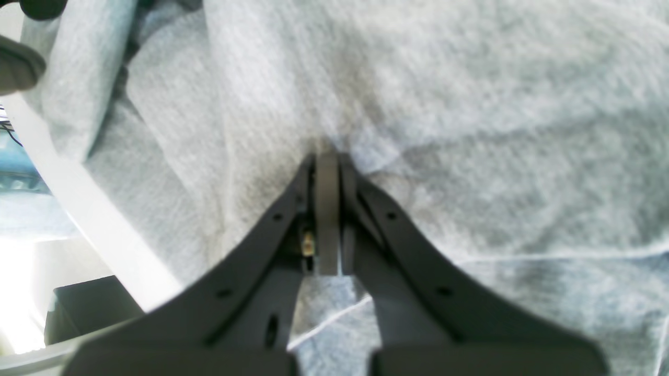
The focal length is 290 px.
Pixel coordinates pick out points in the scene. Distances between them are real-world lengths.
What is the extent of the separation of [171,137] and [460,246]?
0.485 feet

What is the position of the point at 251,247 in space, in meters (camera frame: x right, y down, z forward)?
(-0.021, 0.015, 0.071)

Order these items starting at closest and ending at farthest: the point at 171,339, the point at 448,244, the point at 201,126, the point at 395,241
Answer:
the point at 171,339 < the point at 395,241 < the point at 448,244 < the point at 201,126

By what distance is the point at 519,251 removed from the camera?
0.098 m

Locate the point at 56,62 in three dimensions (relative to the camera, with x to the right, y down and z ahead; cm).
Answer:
(-16.2, -7.3, 16.4)

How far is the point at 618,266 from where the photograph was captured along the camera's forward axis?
3.66 inches

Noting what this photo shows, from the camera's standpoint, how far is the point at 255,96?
0.407 ft

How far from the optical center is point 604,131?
0.089m

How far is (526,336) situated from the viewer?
0.047m

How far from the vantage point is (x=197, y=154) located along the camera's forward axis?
0.147m

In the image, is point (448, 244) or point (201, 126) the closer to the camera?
point (448, 244)

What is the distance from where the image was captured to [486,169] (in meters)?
0.099

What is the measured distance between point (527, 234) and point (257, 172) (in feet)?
0.350

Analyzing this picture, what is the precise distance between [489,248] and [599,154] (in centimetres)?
4.5

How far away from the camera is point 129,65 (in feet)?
0.550

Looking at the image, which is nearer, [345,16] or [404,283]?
[404,283]

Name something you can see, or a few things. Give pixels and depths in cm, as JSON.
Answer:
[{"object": "shirt fabric", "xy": [470, 129], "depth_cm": 10.0}]

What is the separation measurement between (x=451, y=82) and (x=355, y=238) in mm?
64
